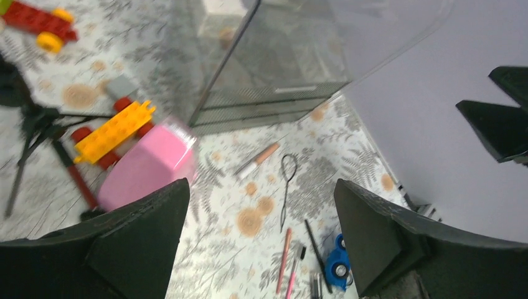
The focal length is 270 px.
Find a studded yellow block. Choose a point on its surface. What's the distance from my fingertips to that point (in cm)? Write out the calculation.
Where the fingertips would meet: at (261, 186), depth ≈ 14.9 cm
Studded yellow block: at (119, 128), depth ≈ 35.6 cm
Forward = object depth − fingertip depth = 35.6 − 14.9 = 20.7 cm
Right of the fingertips ≈ -19.2 cm
Down from the fingertips ≈ -5.1 cm
Distance = √(forward² + right² + down²) = √(20.7² + (-19.2)² + (-5.1)²) = 28.7 cm
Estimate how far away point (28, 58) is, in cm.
36.4
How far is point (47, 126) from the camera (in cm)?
29.9
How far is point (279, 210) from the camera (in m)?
0.474
